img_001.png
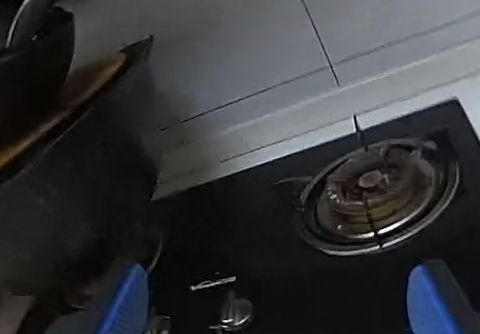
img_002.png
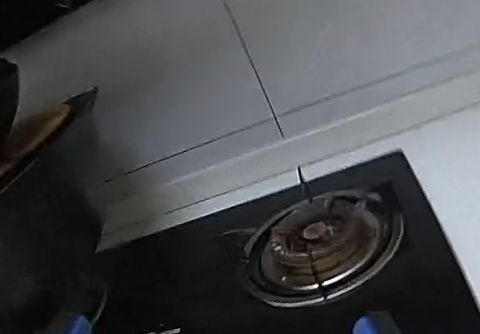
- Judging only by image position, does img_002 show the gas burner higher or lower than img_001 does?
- lower
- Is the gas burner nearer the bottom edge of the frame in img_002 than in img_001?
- yes
